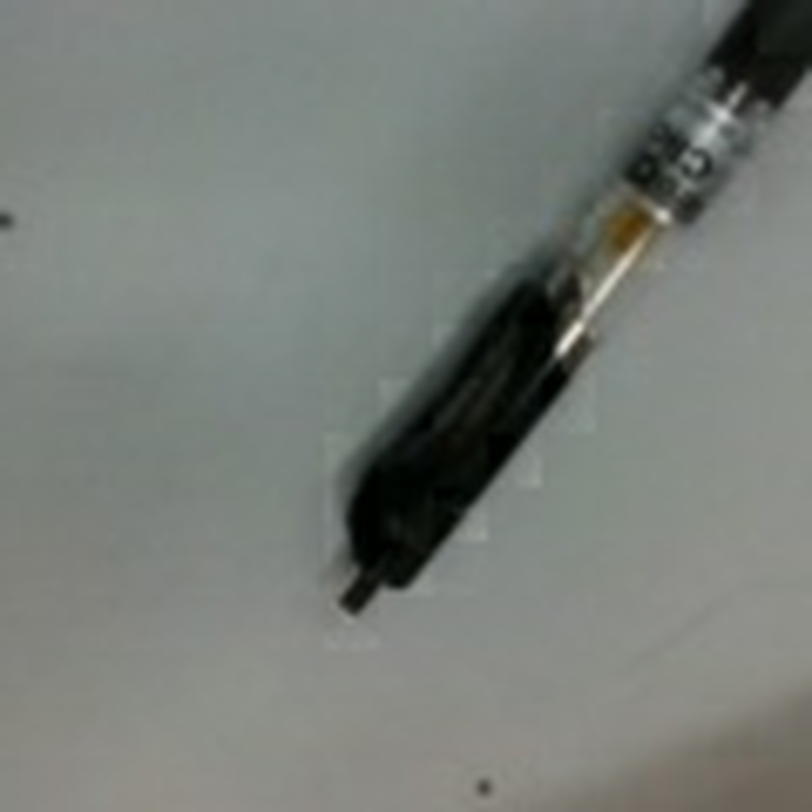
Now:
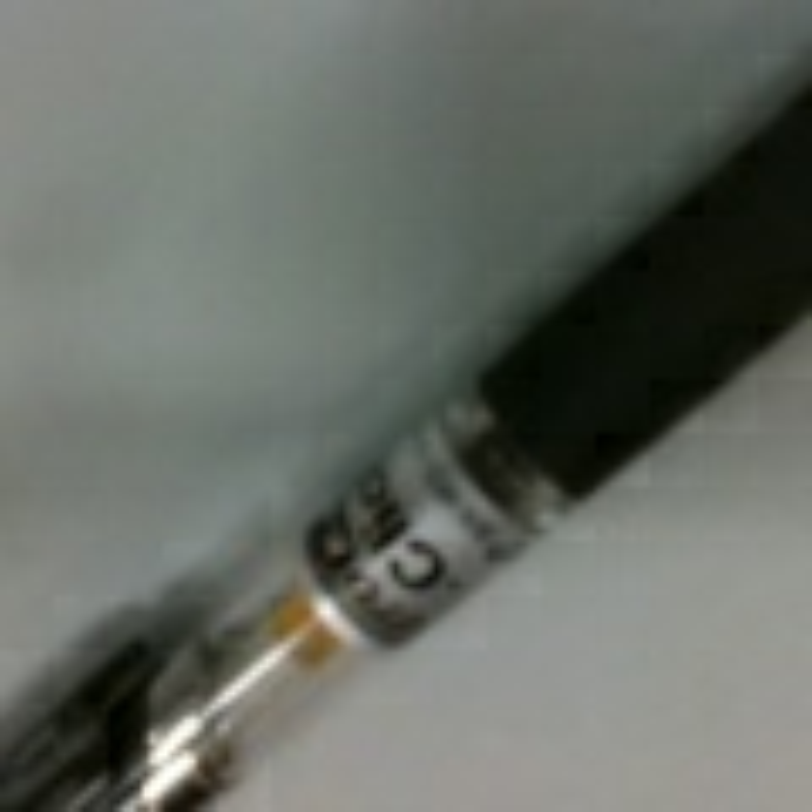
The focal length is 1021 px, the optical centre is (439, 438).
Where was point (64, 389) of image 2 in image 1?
[469, 132]
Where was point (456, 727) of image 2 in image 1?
[707, 311]
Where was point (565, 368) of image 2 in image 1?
[762, 29]
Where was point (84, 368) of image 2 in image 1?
[480, 116]
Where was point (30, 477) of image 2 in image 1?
[451, 194]
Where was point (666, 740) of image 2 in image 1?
out of view
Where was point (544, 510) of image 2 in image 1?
[760, 121]
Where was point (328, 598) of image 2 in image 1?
[649, 198]
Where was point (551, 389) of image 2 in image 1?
[756, 42]
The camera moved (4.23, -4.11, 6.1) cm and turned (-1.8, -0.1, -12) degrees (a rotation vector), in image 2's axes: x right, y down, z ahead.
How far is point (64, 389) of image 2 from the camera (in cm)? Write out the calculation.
Same point in image 1: (469, 132)
Lens distortion: small
Corrected for the turn = (469, 132) rotated by (1.8, 0.1, 12) degrees = (538, 110)
Disparity in x = 538 − 64 = 474 px
Pixels from centre = 538 − 439 = 99 px
Depth = (focal length × move right − pixels from centre × move ahead) / disparity = (1021 × 4.23 − 99 × 6.1) / 474 = (4318.83 − 603.9) / 474 = 3714.93 / 474 = 7.8 cm
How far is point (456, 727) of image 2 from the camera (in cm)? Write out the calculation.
Same point in image 1: (707, 311)
Lens distortion: small
Corrected for the turn = (707, 311) rotated by (1.8, 0.1, 12) degrees = (734, 338)
Disparity in y = 338 − 727 = -389 px
Pixels from centre = 338 − 438 = -100 px
Depth = (focal length × move down − pixels from centre × move ahead) / disparity = (1021 × (-4.11) − (-100) × 6.1) / (-389) = (-4196.31 − (-610)) / (-389) = -3586.31 / (-389) = 9.2 cm
